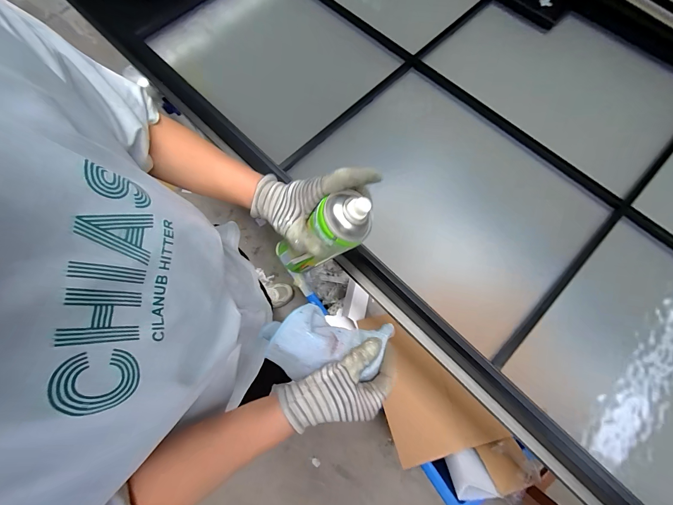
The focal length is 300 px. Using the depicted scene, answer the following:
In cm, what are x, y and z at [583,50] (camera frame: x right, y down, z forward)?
(54.2, -44.5, 66.2)

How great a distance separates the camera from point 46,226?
20.0cm

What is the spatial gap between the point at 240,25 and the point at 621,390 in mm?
1036

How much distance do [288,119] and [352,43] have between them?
0.258 metres

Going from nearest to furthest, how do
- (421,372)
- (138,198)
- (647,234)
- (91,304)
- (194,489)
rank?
(91,304) → (138,198) → (194,489) → (647,234) → (421,372)

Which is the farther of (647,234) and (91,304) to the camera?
(647,234)

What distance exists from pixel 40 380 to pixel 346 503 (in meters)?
1.314

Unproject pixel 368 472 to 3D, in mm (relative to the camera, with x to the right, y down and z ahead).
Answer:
(124, 851, 1160)

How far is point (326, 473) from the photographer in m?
1.187

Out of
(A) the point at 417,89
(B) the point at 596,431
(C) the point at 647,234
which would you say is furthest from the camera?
(A) the point at 417,89

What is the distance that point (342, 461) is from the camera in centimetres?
119.2

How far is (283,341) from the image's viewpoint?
0.356 m

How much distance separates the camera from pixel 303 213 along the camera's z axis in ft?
1.129

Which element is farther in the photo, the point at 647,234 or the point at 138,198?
the point at 647,234

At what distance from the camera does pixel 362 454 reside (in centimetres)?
118.6

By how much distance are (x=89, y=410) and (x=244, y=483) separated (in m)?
1.363

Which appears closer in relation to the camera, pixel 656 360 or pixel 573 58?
pixel 656 360

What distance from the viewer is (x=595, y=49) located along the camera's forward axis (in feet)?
2.149

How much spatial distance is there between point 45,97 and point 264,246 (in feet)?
4.300

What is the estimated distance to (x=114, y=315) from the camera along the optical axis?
0.236 m

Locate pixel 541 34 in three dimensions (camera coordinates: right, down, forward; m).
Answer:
(0.468, -0.499, 0.687)

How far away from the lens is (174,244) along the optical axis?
28.7 centimetres

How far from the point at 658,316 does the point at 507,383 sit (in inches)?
11.23
